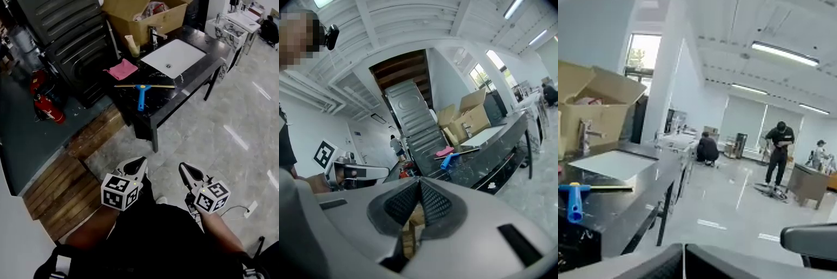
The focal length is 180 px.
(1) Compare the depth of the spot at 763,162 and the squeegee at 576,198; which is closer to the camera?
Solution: The squeegee at 576,198.
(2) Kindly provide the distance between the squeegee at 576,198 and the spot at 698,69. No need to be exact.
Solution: Approx. 4.6 m.
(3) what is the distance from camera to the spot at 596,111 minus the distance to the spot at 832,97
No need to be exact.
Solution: Approx. -3.5 m.
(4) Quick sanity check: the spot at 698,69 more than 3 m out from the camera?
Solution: Yes.
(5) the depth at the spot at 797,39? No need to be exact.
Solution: Approx. 2.7 m.
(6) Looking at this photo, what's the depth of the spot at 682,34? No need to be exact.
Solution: Approx. 2.2 m.
